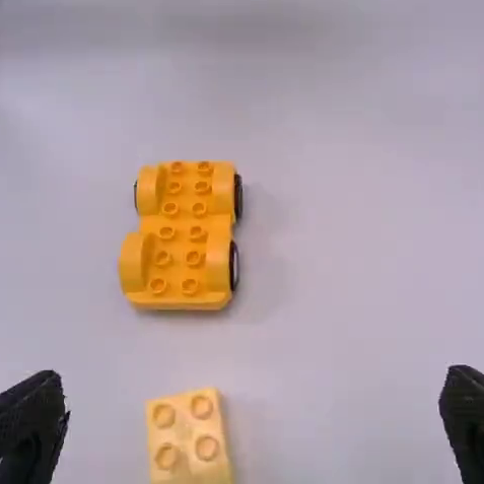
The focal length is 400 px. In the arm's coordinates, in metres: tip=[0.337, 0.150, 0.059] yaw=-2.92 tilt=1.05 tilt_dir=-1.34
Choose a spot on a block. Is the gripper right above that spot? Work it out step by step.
Block: at (188, 448)
Where the gripper would land: (260, 448)
Offset right in the image ≈ -0.029 m
Offset up in the image ≈ -0.003 m
Image right, in the arm's axes = (cos(yaw), sin(yaw)) = (cos(-2.92), sin(-2.92)) = (-0.976, -0.220)
Image up, in the arm's axes = (-sin(yaw), cos(yaw)) = (0.220, -0.976)
Move = offset right * image right + offset up * image up = -0.029 * (-0.976, -0.220) + (-0.003) * (0.220, -0.976) = (0.028, 0.009) m
Target = tip + move = (0.337, 0.150) + (0.028, 0.009) = (0.365, 0.159) m
Distance to move = sqrt(0.028^2 + 0.009^2) = 0.029 m
Lined up (within 0.02 m)? 0.029 >= 0.02, so no
